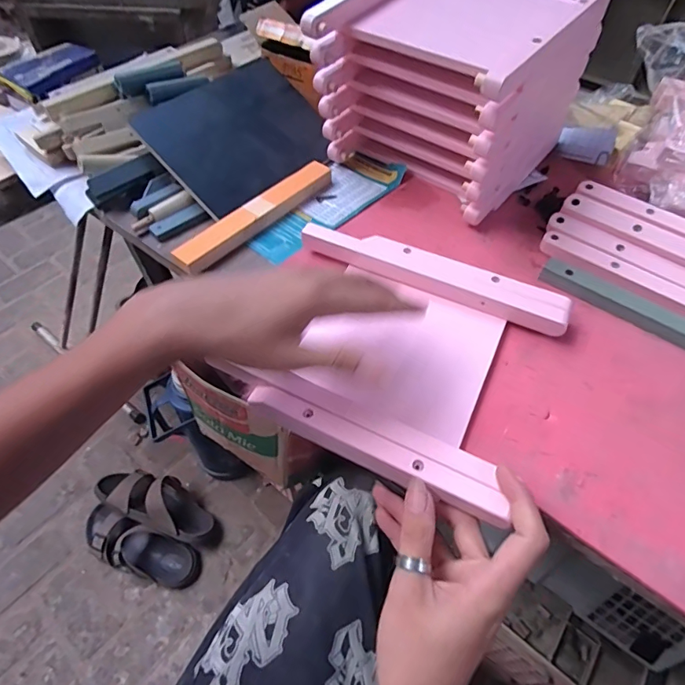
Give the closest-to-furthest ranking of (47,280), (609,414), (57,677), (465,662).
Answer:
(465,662)
(609,414)
(57,677)
(47,280)

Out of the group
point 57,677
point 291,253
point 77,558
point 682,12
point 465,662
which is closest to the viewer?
point 465,662

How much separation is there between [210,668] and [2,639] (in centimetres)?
67.9

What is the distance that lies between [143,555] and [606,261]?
0.986 meters

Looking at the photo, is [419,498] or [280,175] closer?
[419,498]

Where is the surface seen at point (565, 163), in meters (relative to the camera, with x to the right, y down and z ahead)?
(0.264, -0.211, 0.529)

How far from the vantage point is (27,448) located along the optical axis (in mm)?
259

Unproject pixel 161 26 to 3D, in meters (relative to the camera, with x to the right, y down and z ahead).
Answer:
(-0.312, -0.544, 0.770)

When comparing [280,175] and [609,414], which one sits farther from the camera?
[280,175]

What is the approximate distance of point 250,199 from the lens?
19.36 inches

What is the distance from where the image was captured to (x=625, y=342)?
1.273ft

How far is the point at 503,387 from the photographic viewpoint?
36.6 cm

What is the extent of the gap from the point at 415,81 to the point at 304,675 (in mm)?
638

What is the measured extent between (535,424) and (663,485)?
0.301ft

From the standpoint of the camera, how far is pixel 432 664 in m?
0.246

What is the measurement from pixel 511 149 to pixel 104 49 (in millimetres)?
729

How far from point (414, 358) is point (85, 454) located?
3.208ft

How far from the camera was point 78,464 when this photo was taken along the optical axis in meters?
1.037

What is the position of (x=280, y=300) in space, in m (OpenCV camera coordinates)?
(-0.036, -0.024, 0.260)

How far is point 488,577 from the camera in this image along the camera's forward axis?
25.8 centimetres

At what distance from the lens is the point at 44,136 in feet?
1.698

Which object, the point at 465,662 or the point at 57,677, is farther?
the point at 57,677

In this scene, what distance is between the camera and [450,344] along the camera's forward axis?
379 millimetres
